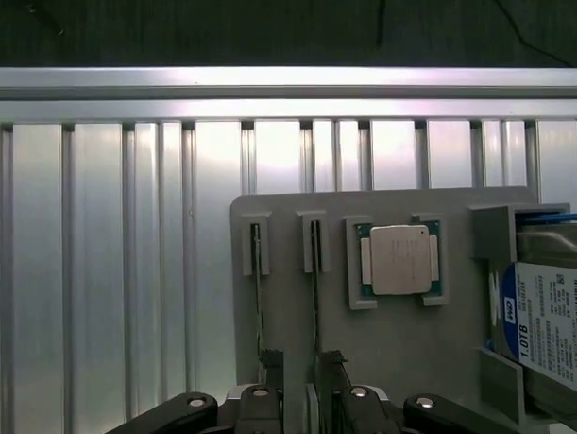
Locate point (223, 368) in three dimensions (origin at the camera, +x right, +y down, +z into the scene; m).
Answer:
(-0.043, 0.099, 0.240)

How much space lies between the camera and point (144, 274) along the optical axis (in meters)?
0.244

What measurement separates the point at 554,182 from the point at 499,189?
4.5 centimetres

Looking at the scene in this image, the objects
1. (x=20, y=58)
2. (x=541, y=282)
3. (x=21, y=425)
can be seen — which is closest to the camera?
(x=541, y=282)

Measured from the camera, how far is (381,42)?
3.776ft

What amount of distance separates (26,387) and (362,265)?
231mm

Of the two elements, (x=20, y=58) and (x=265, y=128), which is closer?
(x=265, y=128)

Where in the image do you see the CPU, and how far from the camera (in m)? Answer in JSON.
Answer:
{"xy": [399, 260], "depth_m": 0.232}

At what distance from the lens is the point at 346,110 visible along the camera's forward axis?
10.13 inches

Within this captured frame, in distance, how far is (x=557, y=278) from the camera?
186mm

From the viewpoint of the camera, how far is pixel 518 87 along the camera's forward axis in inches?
10.46

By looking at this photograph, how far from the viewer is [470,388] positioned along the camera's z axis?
0.245 m

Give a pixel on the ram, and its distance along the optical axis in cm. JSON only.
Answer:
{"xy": [314, 304], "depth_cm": 22.9}

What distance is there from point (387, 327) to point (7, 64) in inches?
51.68

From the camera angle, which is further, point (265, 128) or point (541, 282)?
point (265, 128)

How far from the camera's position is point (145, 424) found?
0.087m

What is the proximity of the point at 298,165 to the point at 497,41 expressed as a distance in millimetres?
1250

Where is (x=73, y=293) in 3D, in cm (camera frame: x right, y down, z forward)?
(-14.2, 5.0, 24.0)

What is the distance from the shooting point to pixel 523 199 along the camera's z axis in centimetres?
25.6

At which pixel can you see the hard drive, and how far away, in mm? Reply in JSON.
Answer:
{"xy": [550, 324], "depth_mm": 192}
